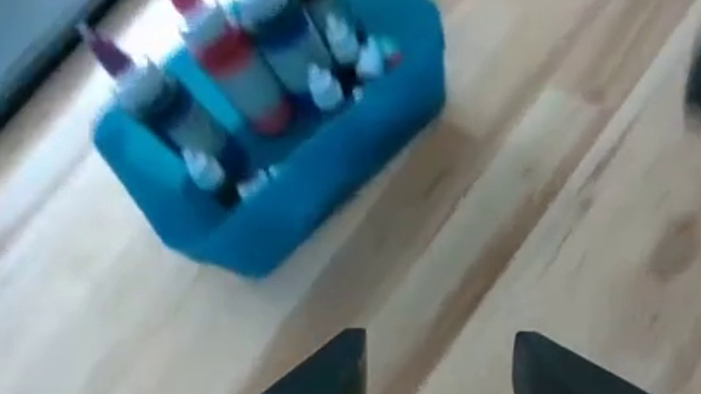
> What lateral correction lines the TCP up with the white cap near (x=342, y=37), in centimeters? Round it. Just the number. Count right as positive.
-4
> If the gripper moves 50 centimetres in the direction it points, is it still short of the white cap near (x=342, y=37), or not? Yes or no?
no
> Up or down in the image to point at the white cap near (x=342, y=37)?
up
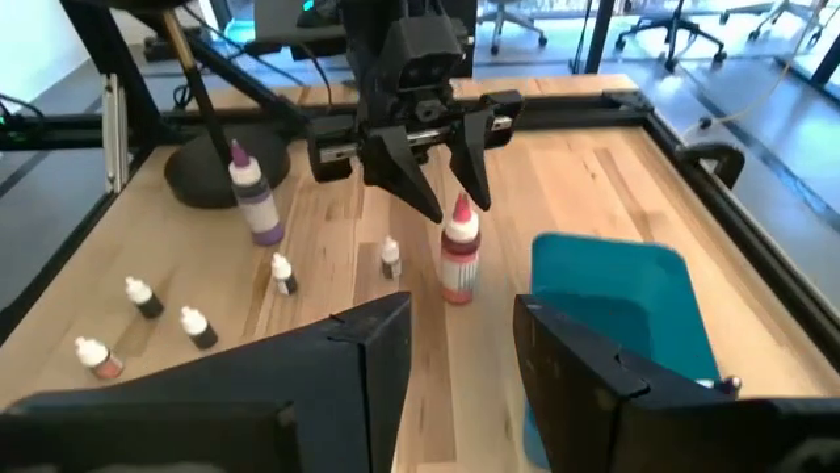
> What lateral correction lines the TCP up with the teal box near (x=617, y=283), in centimeters? Round it. Just the number. Use signs: + is right.
16
> If the gripper moves 41 centimetres in the direction it points, is it still short of the teal box near (x=617, y=283), or not? Yes or no?
no
> Up or down in the image to point at the white cap near (x=92, y=352)?
down
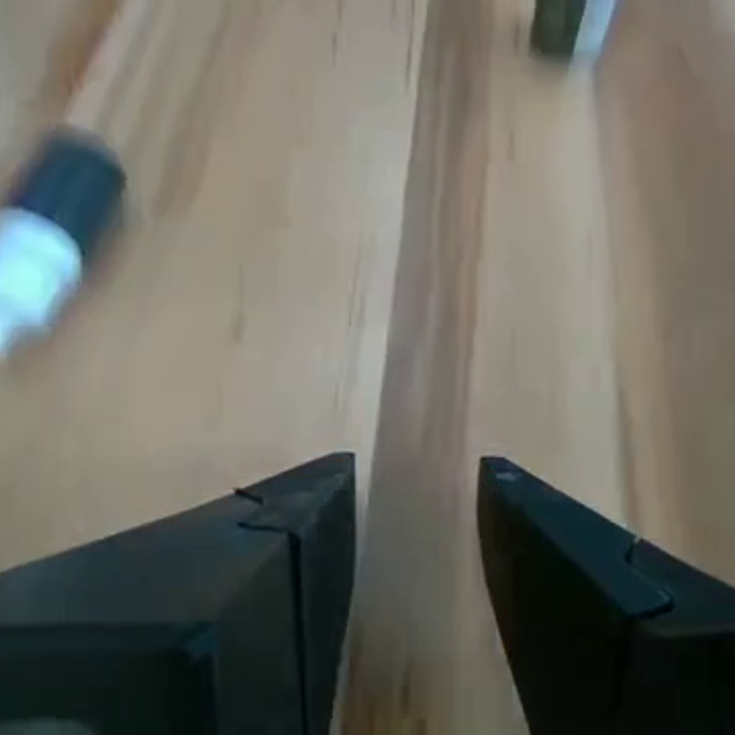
> What lateral correction lines the TCP up with the white cap near (x=25, y=278), in centimeters? Round it. Just the number. Use signs: + is right.
-8
> If the gripper moves 2 centimetres in the direction it points, is it still short of the white cap near (x=25, y=278), or not? Yes or no?
yes
> Up or down in the image to point at the white cap near (x=25, y=278)?
up
